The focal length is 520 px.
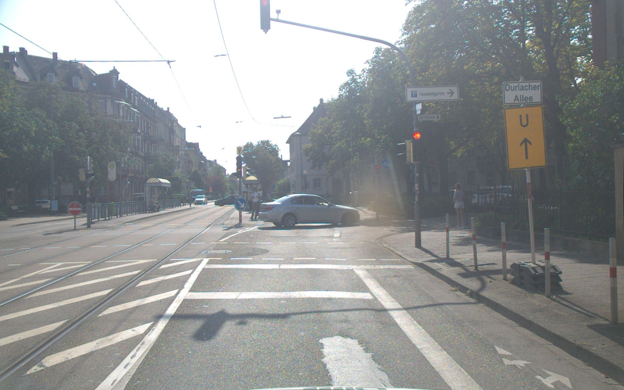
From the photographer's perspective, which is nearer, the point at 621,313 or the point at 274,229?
the point at 621,313

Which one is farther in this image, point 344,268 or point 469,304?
point 344,268

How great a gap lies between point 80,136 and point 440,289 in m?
49.6

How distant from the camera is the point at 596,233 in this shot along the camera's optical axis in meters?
10.7

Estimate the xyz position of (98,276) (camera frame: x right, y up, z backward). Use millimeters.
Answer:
(-4169, -1536, -10015)

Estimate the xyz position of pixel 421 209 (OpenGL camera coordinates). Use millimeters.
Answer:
(6250, -998, -31490)

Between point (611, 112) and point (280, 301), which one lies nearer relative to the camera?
point (280, 301)

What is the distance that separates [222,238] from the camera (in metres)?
18.3

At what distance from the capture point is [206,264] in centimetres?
1163

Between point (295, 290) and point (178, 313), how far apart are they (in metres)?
2.20

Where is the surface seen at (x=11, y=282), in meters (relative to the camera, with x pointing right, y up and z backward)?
(-5.64, -1.59, -9.67)

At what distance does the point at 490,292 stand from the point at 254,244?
9296 mm

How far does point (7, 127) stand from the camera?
40002 millimetres

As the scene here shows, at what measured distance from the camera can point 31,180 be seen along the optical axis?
51407mm

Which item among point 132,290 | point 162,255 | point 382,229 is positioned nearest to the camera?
point 132,290

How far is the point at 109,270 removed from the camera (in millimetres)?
10897

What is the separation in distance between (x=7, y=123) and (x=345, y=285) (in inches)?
1486

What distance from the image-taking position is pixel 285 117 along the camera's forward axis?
4893 cm

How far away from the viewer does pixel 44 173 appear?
51.6 m

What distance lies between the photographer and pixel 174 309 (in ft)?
22.7

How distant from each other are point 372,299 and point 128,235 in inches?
633

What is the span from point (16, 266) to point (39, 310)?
6.21 meters

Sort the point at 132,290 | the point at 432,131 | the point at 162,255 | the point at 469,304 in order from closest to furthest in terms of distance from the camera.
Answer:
the point at 469,304 → the point at 132,290 → the point at 162,255 → the point at 432,131
